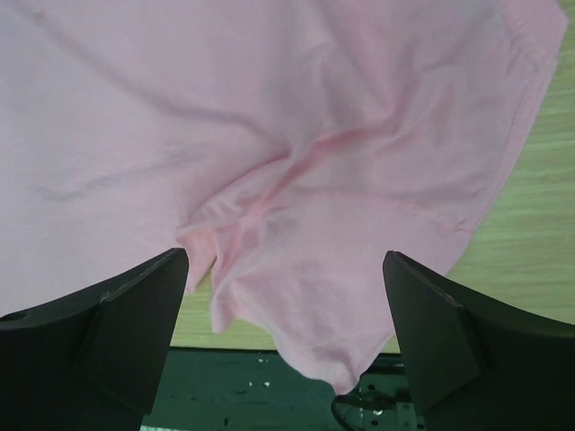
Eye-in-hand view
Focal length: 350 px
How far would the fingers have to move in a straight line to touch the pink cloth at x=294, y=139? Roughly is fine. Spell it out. Five inches.
